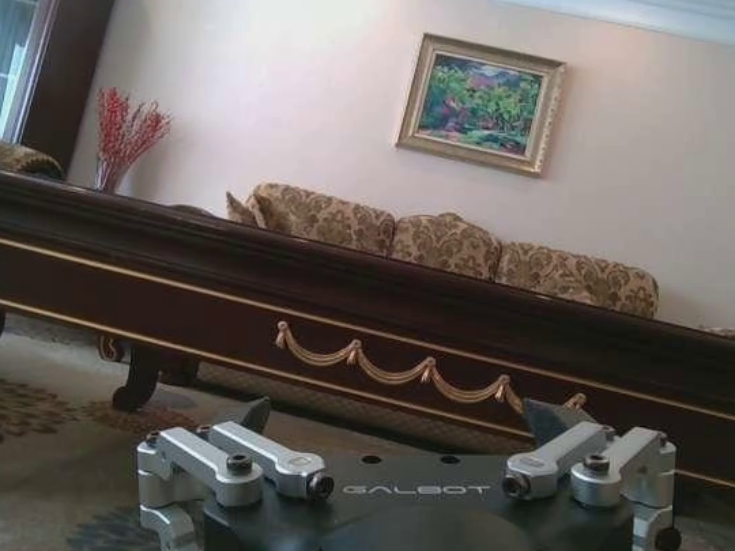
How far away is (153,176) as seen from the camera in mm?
3020

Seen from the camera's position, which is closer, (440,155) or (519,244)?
(519,244)

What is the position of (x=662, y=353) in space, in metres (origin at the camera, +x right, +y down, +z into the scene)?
(0.411, 0.108, 0.734)

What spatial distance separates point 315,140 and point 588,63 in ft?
5.121

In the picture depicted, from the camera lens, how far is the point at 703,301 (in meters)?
2.758

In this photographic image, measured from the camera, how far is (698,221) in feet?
9.190

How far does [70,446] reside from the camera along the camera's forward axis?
1136mm

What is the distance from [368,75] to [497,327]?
99.95 inches

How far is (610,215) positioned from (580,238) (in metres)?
0.203

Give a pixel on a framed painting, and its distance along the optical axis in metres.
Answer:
(481, 101), 2.931 metres

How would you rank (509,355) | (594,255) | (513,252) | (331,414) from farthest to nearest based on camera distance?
(594,255) → (513,252) → (331,414) → (509,355)

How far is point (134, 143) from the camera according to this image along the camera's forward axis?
2.934m

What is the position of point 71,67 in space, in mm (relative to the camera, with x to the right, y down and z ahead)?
(-1600, -1127, 2896)

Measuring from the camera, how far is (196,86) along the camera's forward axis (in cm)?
305.0

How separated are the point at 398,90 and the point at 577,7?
1.095 meters

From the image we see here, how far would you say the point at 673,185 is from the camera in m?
2.828

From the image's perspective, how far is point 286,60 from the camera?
3.031 m
